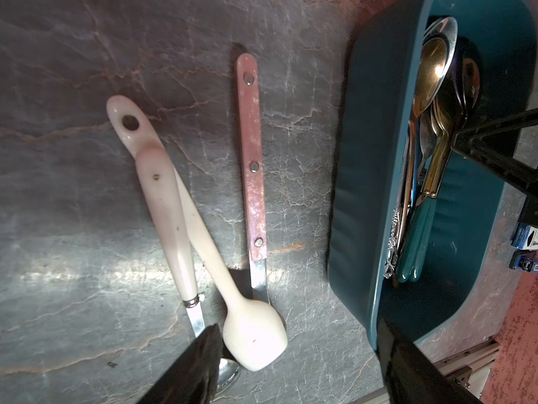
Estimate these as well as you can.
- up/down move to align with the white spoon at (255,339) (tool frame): 5.4 cm down
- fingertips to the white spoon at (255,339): 7.1 cm
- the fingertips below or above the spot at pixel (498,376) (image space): above
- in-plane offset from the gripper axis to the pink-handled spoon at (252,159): 2.9 cm left and 4.7 cm up
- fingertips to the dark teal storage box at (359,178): 9.6 cm
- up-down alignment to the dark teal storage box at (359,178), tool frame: 3.3 cm up
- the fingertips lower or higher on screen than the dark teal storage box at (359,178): lower
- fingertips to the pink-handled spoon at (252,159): 9.2 cm
